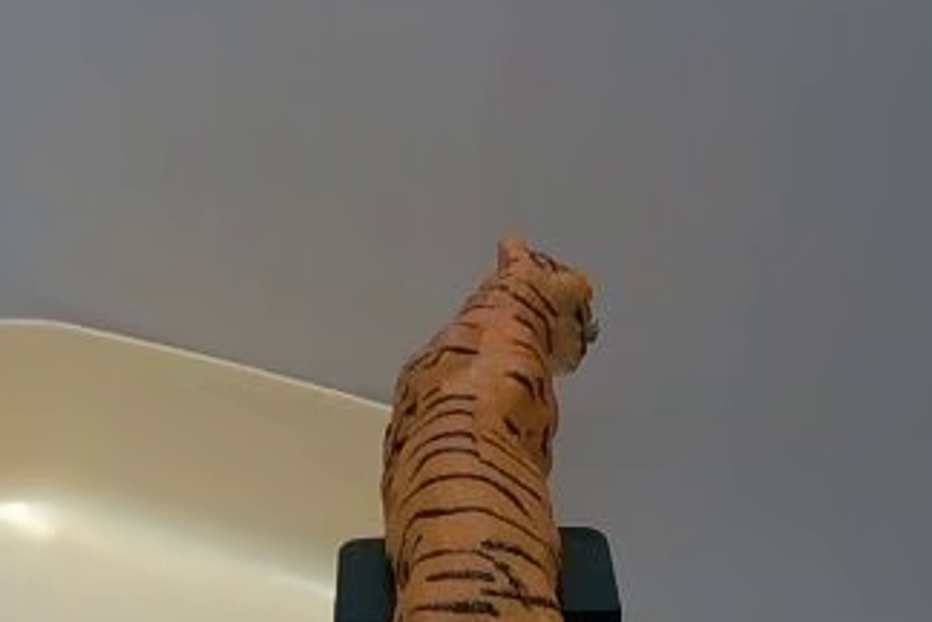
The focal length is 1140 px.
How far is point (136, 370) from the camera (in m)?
0.43
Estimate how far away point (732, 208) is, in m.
0.36
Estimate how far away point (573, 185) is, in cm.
36.8
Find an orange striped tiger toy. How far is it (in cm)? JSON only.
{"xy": [484, 476], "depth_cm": 16.0}
